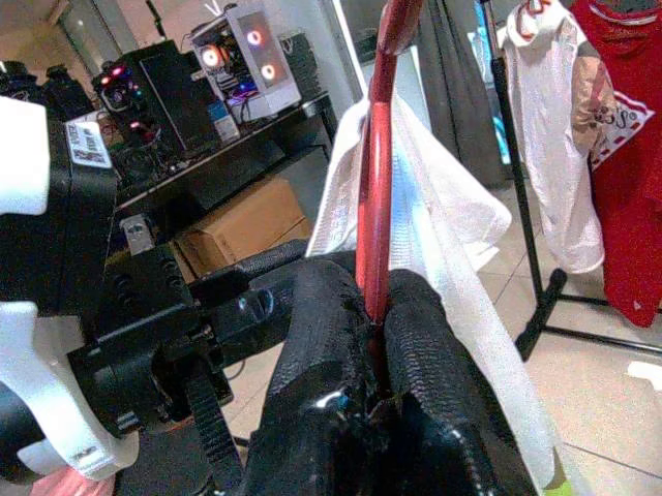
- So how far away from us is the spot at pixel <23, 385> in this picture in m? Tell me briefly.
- Maybe 0.110 m.
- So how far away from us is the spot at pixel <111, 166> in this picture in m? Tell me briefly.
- Maybe 0.109 m.
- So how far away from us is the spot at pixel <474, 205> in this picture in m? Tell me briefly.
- Maybe 0.152 m.
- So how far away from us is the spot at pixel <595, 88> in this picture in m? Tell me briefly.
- Maybe 0.679 m.
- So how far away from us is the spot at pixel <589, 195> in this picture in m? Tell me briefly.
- Maybe 0.830 m.
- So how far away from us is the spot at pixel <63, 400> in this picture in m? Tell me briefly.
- Maybe 0.116 m.
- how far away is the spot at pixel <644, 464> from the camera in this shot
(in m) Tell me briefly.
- About 0.796 m from the camera.
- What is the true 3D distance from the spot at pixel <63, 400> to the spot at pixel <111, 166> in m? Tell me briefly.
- 0.067 m or so.
